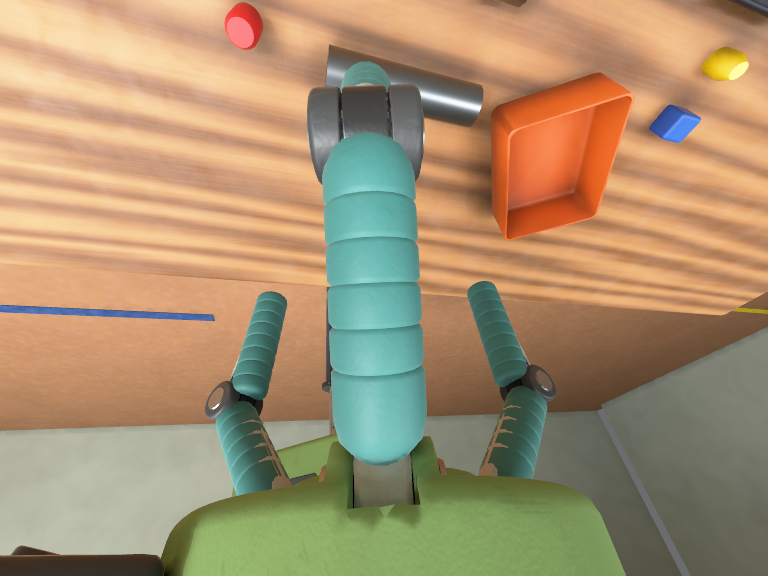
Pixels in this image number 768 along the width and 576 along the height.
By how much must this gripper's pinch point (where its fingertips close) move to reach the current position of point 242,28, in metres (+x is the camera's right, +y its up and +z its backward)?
(-0.109, 0.190, -0.120)

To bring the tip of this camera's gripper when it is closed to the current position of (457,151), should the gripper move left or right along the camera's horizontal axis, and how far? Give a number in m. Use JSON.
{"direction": "right", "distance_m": 0.094}

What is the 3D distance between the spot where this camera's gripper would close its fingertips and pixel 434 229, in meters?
0.370

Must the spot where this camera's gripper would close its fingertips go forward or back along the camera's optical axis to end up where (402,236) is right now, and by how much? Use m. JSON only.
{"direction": "back", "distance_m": 0.089}

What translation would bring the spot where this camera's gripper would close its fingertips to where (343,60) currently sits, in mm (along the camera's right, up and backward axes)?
(-31, 180, -142)

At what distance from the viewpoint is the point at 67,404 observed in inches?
108.86

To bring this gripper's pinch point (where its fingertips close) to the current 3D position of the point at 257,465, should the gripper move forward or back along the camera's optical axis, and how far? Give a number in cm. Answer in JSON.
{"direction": "back", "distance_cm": 4.1}

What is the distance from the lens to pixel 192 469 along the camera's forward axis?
3231 mm

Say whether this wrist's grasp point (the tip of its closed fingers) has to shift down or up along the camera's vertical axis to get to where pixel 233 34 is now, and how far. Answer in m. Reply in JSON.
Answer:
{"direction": "up", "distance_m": 0.187}

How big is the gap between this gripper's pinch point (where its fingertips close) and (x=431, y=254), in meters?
0.407

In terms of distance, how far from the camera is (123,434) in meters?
3.274

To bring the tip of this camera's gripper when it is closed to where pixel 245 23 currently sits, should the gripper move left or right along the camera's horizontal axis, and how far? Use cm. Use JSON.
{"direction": "left", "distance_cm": 10.6}

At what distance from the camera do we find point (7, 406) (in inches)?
105.25

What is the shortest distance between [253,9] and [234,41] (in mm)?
35

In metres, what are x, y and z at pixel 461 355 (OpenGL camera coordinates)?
(0.695, -0.605, -2.832)

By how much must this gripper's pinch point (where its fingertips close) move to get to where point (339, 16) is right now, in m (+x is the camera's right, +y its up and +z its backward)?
(-0.035, 0.222, -0.147)

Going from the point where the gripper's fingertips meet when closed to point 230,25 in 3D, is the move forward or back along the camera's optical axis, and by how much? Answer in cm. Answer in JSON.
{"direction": "forward", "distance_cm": 11.8}

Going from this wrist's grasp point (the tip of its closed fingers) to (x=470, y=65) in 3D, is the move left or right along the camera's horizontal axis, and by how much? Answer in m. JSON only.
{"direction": "right", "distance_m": 0.091}

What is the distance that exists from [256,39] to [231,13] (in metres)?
0.022

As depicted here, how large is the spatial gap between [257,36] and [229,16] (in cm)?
2.2
